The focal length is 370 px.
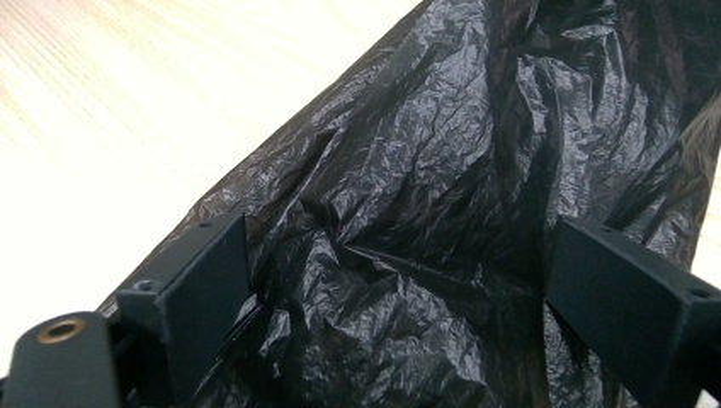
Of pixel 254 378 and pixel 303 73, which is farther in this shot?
pixel 303 73

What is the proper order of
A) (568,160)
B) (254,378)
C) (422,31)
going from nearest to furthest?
(254,378) < (568,160) < (422,31)

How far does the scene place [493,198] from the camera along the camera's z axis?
0.098 m

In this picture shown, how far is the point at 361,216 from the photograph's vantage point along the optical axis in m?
0.095

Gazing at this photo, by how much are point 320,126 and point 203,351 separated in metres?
0.066

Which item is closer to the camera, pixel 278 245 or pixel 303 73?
pixel 278 245

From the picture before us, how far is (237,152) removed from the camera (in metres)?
0.109

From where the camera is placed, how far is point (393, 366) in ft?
0.262

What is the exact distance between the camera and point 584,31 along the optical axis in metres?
0.135

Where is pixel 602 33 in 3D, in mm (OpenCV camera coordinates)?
(89, -62, 134)

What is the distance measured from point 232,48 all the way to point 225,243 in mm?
102

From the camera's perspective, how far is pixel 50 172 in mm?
117

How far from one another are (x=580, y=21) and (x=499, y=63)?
0.145 ft

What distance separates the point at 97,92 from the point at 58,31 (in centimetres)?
4.5

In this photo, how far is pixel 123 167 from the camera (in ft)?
0.388

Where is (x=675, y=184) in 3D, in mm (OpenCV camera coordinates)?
(85, -5, 99)

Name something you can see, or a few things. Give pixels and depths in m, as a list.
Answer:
- bag (425, 211): 0.097 m

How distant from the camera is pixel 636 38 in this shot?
0.133 metres
